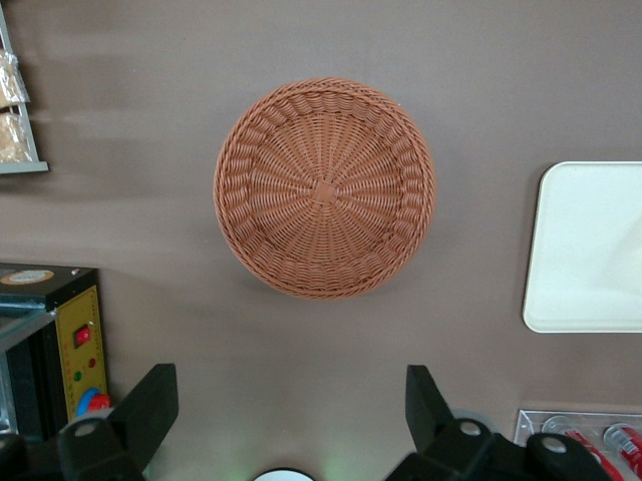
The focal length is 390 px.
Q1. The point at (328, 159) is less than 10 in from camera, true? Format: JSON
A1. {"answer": false}

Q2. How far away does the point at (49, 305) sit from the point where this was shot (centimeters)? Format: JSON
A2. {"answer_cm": 49.0}

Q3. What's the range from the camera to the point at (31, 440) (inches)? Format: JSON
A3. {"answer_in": 20.2}

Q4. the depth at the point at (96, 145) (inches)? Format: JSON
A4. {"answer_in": 21.8}

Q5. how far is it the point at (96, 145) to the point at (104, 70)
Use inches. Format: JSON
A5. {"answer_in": 4.1}

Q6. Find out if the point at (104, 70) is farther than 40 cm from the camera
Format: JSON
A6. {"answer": true}

